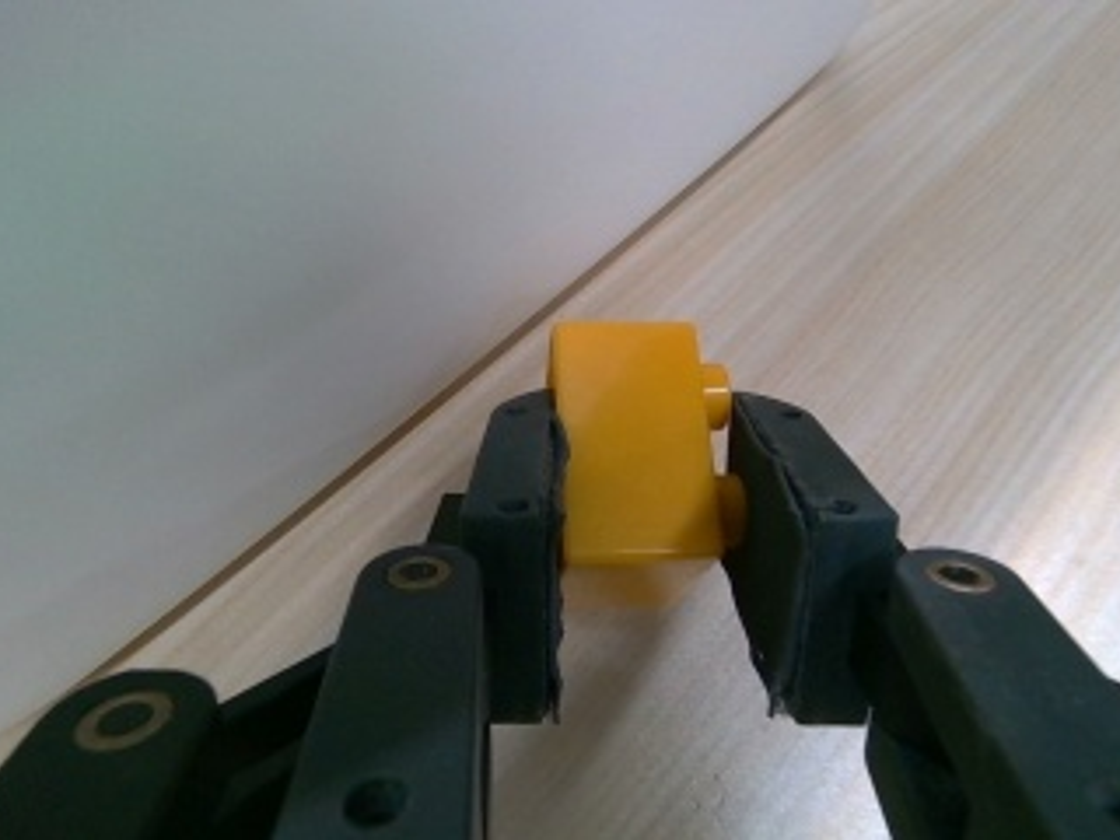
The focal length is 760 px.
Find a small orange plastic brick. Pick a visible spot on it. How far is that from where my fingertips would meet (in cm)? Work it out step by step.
Where the fingertips would meet: at (649, 470), depth ≈ 11.4 cm
Small orange plastic brick: at (638, 393), depth ≈ 8.7 cm
Ahead = object depth - fingertip depth = 8.7 - 11.4 = -2.7 cm
Right of the fingertips ≈ -0.3 cm
Down from the fingertips ≈ -1.1 cm
Distance = √(ahead² + right² + down²) = √((-2.7)² + (-0.3)² + (-1.1)²) = 2.9 cm
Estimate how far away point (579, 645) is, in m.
0.120
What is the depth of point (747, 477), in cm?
8.9
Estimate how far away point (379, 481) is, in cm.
12.9
